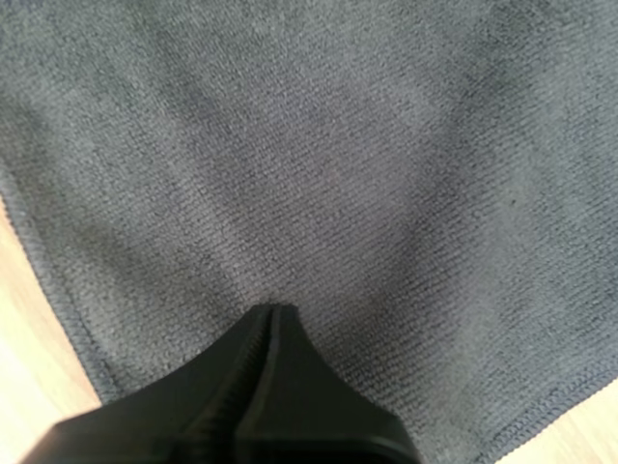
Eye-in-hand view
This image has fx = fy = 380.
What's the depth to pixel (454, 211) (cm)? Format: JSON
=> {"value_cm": 16.9}
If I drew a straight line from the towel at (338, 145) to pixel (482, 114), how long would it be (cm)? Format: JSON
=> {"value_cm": 7.0}
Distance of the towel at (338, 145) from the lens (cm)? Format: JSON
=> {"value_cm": 17.2}
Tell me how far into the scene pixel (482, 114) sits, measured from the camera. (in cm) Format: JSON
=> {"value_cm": 17.5}
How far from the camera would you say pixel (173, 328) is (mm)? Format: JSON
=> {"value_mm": 156}
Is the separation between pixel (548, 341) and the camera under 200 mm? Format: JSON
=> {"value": true}
